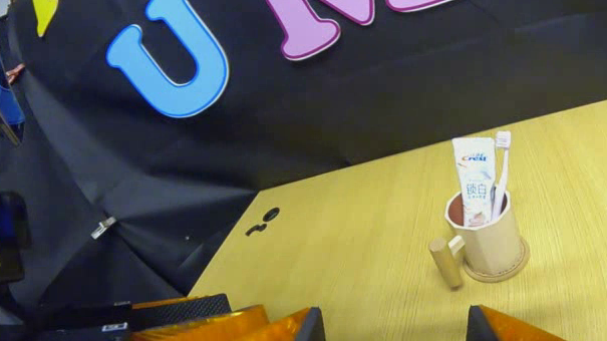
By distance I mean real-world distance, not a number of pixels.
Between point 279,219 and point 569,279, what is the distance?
0.635 m

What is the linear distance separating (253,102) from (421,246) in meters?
0.468

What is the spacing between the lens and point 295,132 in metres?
0.719

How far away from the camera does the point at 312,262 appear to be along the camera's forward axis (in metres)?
0.569

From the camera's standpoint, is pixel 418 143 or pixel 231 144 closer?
pixel 418 143

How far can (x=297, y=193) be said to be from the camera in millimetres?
833

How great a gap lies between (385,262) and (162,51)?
25.55 inches

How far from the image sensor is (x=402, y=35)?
0.484 metres

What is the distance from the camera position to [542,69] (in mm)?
442

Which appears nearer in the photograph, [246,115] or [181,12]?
[181,12]

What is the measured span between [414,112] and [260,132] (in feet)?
1.145

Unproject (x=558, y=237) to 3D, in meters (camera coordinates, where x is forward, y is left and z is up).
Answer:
(0.312, -0.322, -0.101)

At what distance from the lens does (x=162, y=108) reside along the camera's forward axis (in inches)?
28.64

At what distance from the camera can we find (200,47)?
0.595 meters

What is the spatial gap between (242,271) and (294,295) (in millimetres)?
204

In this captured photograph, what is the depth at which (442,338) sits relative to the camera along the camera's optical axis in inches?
11.77

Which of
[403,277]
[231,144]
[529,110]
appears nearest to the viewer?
[403,277]

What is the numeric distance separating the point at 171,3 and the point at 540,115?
31.64 inches

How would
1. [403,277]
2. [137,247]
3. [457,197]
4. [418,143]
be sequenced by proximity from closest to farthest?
[457,197], [403,277], [418,143], [137,247]

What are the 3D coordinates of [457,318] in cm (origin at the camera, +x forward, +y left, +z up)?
(31.0, -16.9, -20.1)

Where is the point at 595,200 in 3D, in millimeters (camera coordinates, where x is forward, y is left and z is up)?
(310, -399, -48)

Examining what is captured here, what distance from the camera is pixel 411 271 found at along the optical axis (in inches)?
16.46

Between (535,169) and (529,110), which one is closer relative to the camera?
(535,169)
